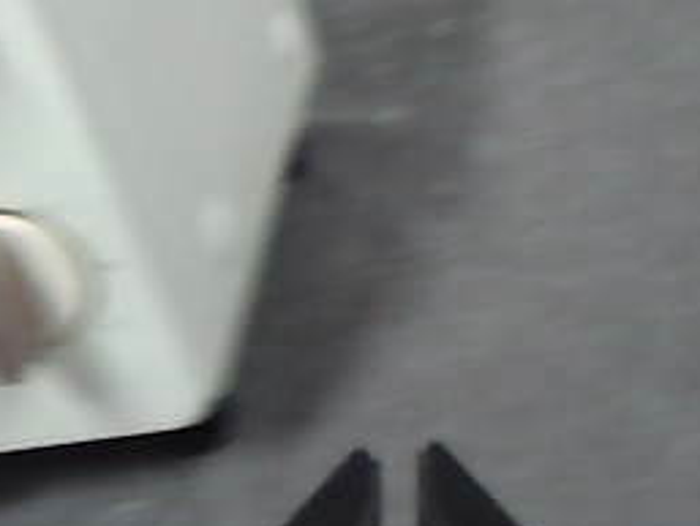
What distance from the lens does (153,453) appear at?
0.337 metres

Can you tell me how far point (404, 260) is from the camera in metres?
0.383

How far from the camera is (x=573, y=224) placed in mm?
375

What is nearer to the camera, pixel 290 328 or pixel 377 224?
pixel 290 328

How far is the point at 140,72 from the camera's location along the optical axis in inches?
11.06

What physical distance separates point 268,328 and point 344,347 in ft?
0.096

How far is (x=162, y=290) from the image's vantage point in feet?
0.915

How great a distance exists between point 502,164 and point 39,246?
0.624 feet

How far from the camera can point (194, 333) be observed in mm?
292

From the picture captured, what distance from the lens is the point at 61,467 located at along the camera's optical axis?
0.342 metres

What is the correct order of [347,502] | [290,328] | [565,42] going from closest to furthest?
[347,502] → [290,328] → [565,42]

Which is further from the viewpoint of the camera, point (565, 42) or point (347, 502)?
point (565, 42)

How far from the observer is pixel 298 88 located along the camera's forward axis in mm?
401

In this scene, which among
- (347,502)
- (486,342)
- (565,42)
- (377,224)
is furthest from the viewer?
(565,42)

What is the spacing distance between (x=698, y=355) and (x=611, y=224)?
67 millimetres

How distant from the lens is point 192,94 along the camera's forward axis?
30.9 centimetres

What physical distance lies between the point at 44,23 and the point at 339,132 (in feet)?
0.759

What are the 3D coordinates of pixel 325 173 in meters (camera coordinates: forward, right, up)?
(0.443, -0.009, 0.033)

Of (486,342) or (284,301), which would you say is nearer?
(486,342)

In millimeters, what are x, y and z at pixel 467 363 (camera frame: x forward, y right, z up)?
(335, 32, -27)

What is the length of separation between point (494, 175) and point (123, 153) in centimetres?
17.4

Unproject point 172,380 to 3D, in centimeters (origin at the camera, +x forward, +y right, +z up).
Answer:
(29.2, -4.1, -2.7)

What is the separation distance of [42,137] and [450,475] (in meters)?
0.166
